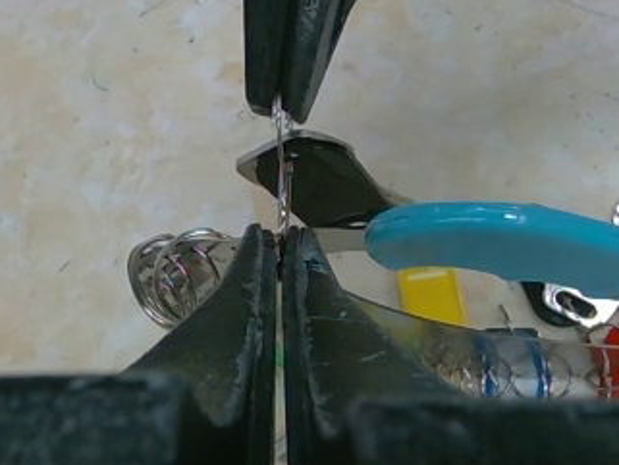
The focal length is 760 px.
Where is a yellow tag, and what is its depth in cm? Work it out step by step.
Position in the image: (430, 290)
Edges: (404, 301), (459, 294)
Apparent size = sqrt((459 - 404)^2 + (301 - 294)^2) = 55 px
True size: about 2.1 cm
Distance from the camera = focal length * true size / apparent size = 760 * 2.1 / 55 = 29.0 cm
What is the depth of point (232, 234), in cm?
33.8
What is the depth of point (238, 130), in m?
0.362
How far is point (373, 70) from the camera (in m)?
0.346
